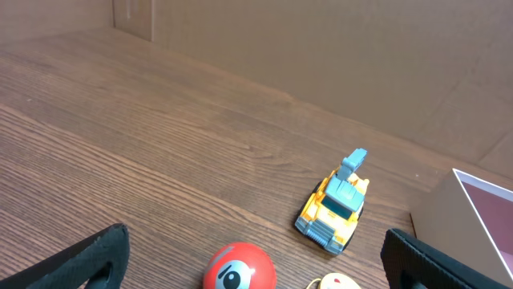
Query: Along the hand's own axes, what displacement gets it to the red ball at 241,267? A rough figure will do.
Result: 1 centimeter left / 9 centimeters down / 6 centimeters forward
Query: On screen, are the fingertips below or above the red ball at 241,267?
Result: above
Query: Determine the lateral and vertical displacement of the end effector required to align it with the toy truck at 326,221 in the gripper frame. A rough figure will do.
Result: 7 centimeters right / 12 centimeters down
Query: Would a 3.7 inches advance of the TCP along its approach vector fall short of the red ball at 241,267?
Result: no
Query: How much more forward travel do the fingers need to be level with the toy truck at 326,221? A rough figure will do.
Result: around 14 centimeters
